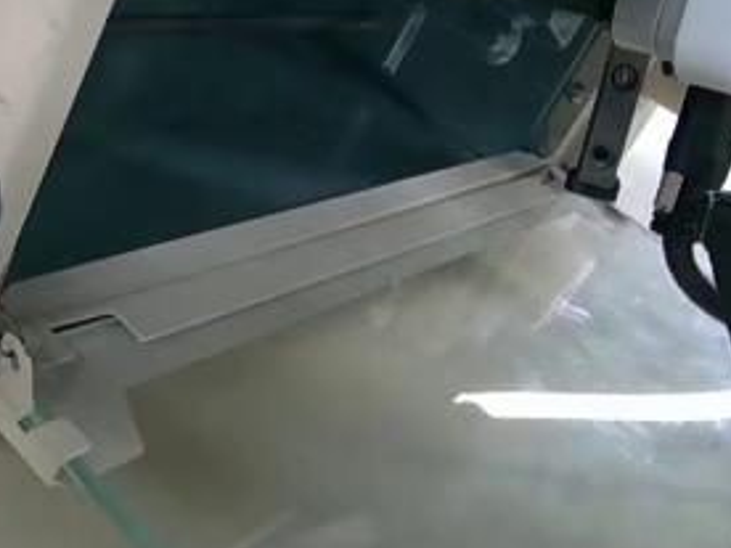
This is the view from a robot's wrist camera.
Question: What depth would a depth sensor at the camera report for the spot at pixel (581, 33) in millimeters? Reply in plain English.
Answer: The depth is 312 millimetres.

Question: Compare the depth of the spot at pixel (290, 522) and the spot at pixel (430, 406). Which is farther? Reply in plain English.
Answer: That's the spot at pixel (430, 406).

Question: From the camera, how far is the spot at pixel (409, 403) in millimeters? Reply in plain English.
Answer: About 317 millimetres.

Question: What distance is the spot at pixel (674, 149) from the camera at in millimeters? Reply in plain English.
Answer: 224 millimetres or so.

Question: What distance separates the spot at pixel (536, 326) from the camera in millimeters? Reply in plain English.
Answer: I'd estimate 380 millimetres.

Question: Checking: how far is the spot at pixel (157, 250) from my camera right now in millimeters? Reply in plain English.
Answer: Around 198 millimetres.

